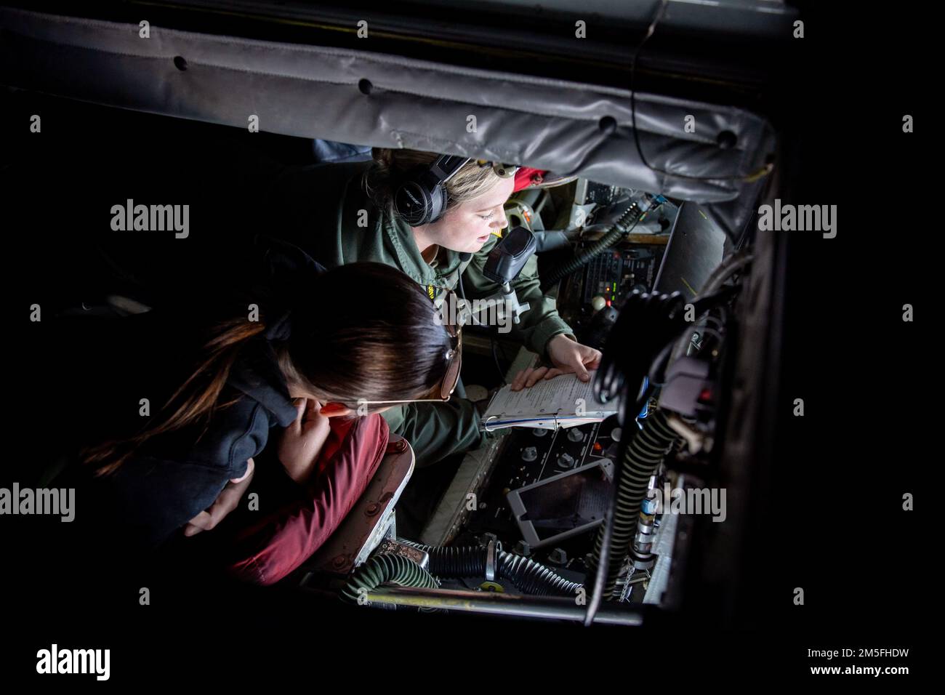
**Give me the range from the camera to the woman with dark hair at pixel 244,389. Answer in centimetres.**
108 centimetres

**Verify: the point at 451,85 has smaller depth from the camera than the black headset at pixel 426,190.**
yes

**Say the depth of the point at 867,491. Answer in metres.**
0.67 metres

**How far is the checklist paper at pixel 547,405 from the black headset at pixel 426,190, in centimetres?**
44 centimetres

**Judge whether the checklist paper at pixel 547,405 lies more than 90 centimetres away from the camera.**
yes

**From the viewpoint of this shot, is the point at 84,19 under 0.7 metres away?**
no

